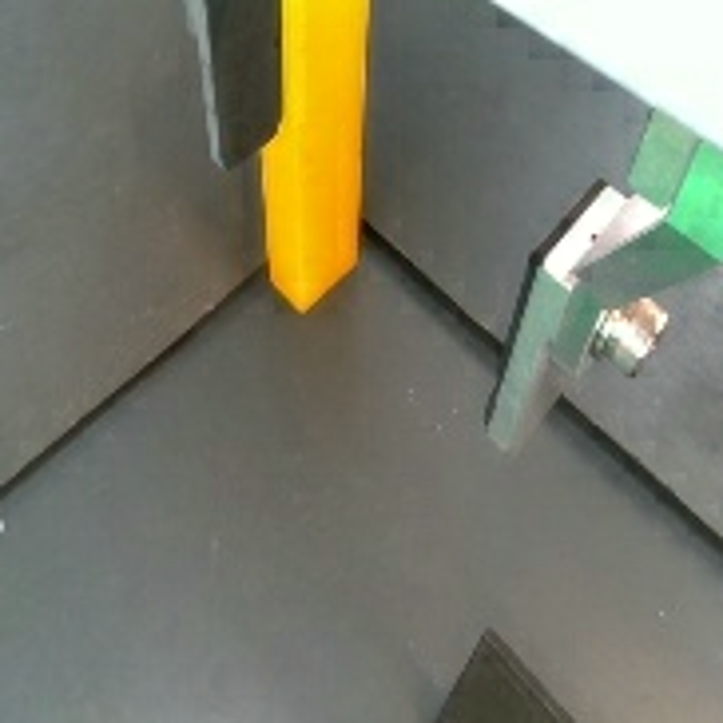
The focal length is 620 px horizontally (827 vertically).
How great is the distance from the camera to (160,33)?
345 millimetres

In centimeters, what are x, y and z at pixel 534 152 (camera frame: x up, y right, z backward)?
(8.8, 9.7, -35.6)

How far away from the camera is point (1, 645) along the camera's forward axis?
273 mm

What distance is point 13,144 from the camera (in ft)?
0.994

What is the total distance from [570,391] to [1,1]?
12.90 inches

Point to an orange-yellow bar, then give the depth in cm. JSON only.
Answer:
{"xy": [315, 109], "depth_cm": 30.3}

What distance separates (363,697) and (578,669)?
0.098 metres

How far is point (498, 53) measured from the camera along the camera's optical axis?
0.369 metres

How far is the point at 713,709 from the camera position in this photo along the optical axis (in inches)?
11.02

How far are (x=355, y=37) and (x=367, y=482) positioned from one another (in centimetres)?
16.7

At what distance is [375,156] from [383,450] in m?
0.150

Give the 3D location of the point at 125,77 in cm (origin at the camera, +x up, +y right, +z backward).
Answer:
(11.6, -12.9, -33.4)

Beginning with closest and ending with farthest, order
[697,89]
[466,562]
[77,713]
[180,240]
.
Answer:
[697,89], [77,713], [466,562], [180,240]

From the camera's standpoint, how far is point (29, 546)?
29.6 cm

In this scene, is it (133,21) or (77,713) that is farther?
(133,21)

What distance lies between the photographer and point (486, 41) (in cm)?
37.3

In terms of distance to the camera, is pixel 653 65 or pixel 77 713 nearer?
pixel 653 65

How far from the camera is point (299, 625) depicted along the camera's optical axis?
287mm
